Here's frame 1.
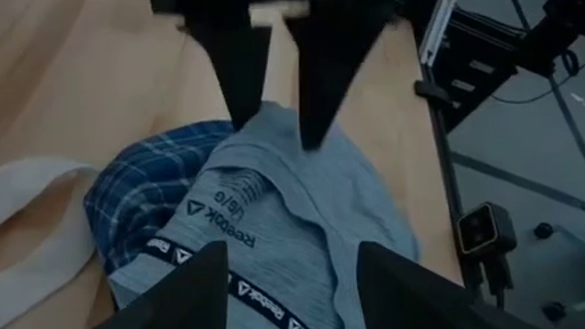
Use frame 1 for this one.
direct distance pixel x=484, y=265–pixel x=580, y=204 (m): 2.136
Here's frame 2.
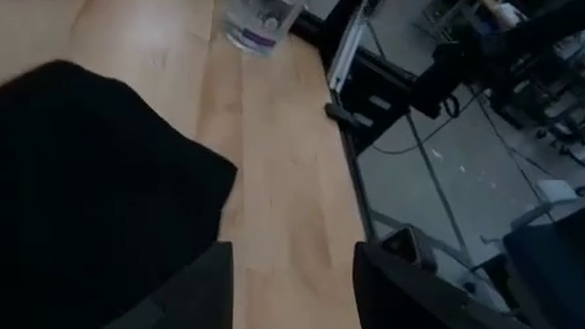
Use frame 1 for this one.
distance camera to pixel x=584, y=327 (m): 1.691
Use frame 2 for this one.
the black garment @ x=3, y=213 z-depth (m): 0.242
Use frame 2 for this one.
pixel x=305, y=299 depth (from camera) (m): 0.351
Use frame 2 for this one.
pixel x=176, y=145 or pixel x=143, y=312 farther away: pixel x=176, y=145
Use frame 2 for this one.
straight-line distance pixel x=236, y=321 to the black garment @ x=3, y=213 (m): 0.165
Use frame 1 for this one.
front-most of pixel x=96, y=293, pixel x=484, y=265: pixel x=96, y=293
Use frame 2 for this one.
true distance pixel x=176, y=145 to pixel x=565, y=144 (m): 5.463
